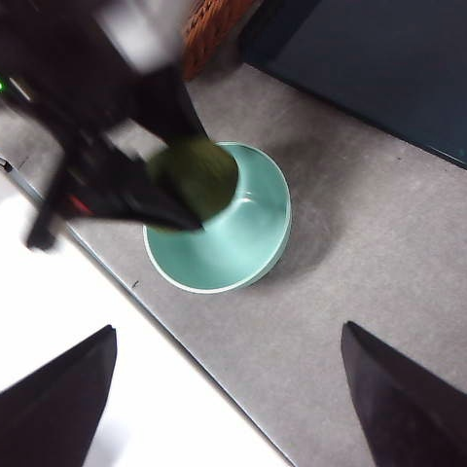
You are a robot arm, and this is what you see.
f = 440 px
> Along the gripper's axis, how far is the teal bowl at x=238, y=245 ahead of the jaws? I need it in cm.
23.5
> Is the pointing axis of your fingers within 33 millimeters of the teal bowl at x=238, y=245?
No
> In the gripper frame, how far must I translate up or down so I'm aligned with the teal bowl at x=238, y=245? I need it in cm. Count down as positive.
7.1
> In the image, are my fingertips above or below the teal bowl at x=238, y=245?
Below
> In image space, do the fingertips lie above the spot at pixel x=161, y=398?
Yes
